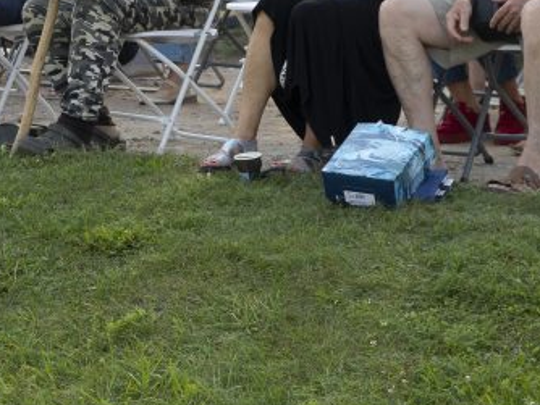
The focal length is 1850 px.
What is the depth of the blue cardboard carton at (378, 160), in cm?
526.6
